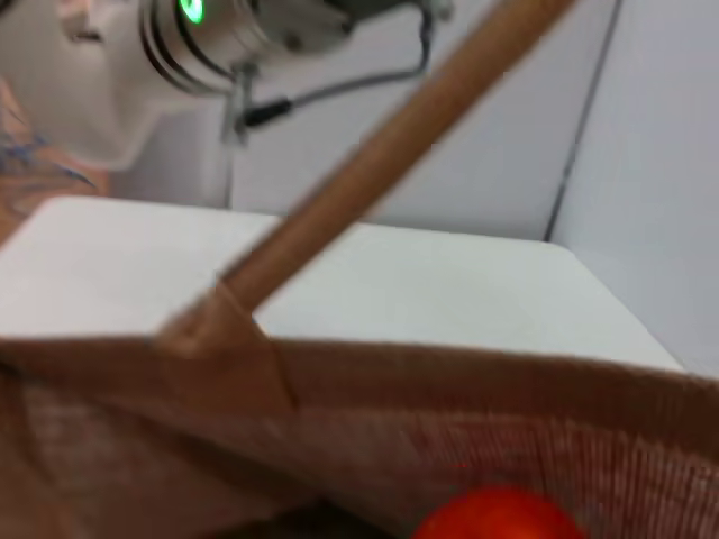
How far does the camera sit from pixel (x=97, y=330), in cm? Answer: 49.3 centimeters
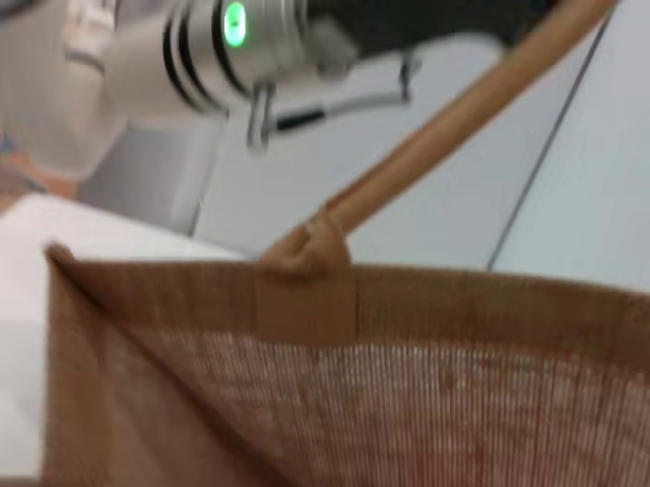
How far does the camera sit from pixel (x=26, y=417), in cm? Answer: 35.0 centimeters
